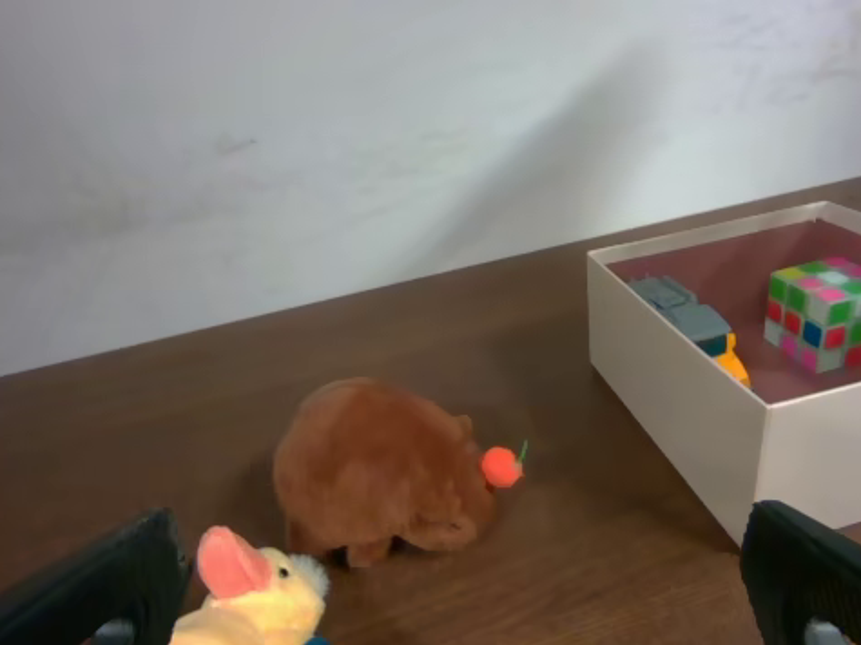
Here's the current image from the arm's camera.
how much to nudge the hand left or right for the yellow plush near column 251, row 589
Give it in millimetres. Answer: left: 92
Do we move right or left to line up with the brown plush near column 381, row 466? Answer: left
How far away along the pointing direction is the brown plush near column 381, row 466 from the gripper fingertips (millimetres)? Digits only. Answer: 154
Report the distance the yellow plush near column 251, row 589 lies ahead of the fingertips along the gripper's heading. Give it in millimetres. Digits only. Answer: 102
Check the wrist cam and decide if the hand goes up or down to aim at the yellow plush near column 251, row 589. Answer: down
